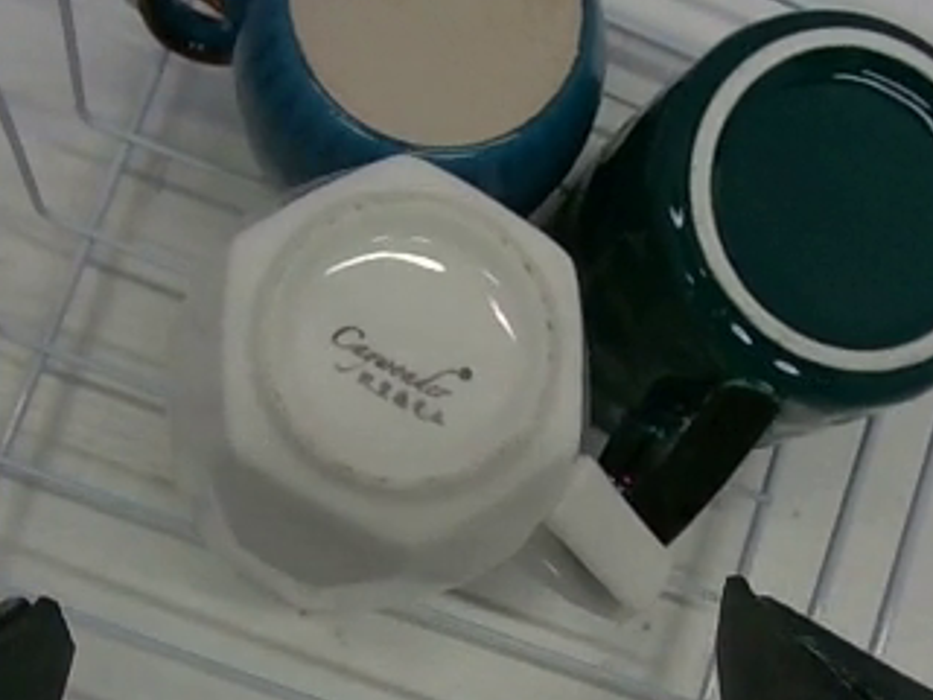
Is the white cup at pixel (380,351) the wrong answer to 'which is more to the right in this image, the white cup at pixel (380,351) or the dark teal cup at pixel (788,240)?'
Yes.
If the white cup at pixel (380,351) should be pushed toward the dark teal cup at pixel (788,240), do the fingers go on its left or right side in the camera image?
Left.
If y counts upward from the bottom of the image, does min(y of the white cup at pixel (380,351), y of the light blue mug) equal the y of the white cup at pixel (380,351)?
Yes.
